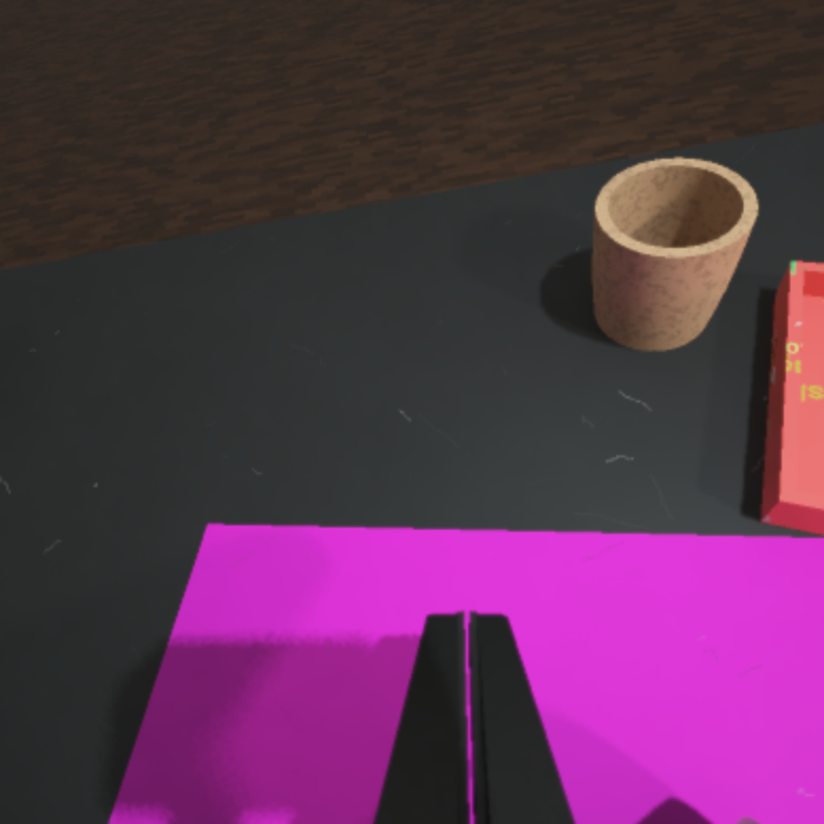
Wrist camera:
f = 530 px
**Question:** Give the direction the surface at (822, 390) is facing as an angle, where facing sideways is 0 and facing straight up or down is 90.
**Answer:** 90°.

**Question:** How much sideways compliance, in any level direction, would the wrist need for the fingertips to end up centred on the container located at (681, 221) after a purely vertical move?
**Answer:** 133 mm.

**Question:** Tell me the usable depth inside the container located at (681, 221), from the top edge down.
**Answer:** 39 mm.

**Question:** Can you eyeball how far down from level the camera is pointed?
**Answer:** 53°.

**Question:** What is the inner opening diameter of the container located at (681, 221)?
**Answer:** 37 mm.

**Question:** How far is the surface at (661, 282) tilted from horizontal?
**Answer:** 89°.

